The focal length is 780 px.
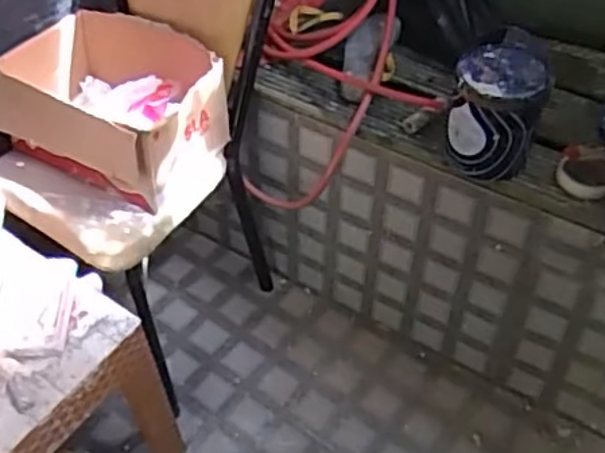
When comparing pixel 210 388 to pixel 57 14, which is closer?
pixel 57 14

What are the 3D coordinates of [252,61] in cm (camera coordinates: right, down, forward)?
(-9.0, -29.8, 141.1)

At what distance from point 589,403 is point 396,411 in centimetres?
37.2

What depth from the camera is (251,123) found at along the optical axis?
1.562 meters

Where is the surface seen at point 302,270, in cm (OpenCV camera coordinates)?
(0.0, 10.2, 182.8)

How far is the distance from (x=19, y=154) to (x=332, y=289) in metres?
0.744

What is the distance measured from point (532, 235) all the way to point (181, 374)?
0.794 metres

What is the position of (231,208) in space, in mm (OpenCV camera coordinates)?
(-167, -42, 1820)

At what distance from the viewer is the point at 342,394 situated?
5.445 feet

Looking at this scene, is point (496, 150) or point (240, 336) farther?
point (240, 336)

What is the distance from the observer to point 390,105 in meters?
1.434

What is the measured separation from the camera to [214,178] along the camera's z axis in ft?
4.810

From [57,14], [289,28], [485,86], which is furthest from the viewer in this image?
[289,28]

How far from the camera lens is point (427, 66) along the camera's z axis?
1.566 meters

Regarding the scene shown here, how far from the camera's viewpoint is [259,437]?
5.230 feet

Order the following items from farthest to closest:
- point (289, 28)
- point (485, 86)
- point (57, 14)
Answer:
1. point (289, 28)
2. point (57, 14)
3. point (485, 86)

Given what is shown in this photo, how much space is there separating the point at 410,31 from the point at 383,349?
68.2 cm

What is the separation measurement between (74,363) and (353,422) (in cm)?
64.8

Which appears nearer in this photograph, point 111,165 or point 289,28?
point 111,165

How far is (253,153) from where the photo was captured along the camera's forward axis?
162.8cm

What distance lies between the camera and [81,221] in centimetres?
131.7

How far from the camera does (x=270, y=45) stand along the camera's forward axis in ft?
5.217

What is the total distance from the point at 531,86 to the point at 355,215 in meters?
0.473
